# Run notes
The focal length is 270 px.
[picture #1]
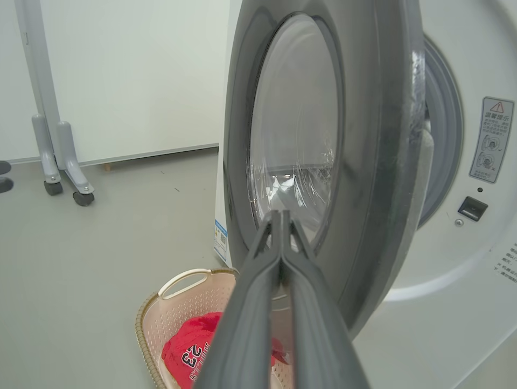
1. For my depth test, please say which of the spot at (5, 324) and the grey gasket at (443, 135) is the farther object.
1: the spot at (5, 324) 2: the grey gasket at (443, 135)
1: the spot at (5, 324)
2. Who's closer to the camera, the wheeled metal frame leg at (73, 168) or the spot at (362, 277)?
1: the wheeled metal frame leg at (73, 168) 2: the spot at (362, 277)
2: the spot at (362, 277)
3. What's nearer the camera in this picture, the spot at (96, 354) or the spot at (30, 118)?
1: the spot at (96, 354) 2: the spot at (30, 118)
1: the spot at (96, 354)
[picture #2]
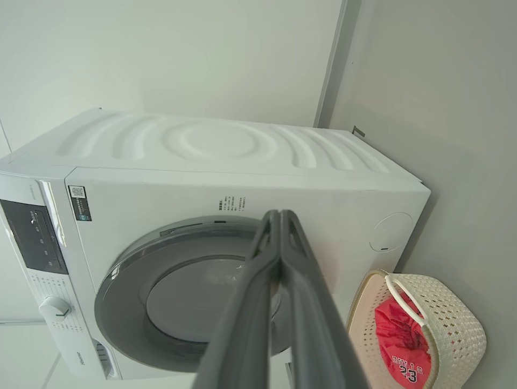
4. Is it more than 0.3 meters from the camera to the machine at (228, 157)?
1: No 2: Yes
2: Yes
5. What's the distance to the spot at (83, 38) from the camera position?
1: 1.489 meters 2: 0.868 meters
2: 0.868 meters
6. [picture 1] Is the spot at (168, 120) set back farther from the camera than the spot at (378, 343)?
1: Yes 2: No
1: Yes
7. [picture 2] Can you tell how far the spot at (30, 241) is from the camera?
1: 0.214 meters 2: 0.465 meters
2: 0.465 meters
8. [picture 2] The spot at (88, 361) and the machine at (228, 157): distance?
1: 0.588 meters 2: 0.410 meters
1: 0.588 meters
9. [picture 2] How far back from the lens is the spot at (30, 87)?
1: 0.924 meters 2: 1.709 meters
1: 0.924 meters
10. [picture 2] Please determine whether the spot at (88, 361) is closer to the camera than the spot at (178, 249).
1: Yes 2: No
2: No
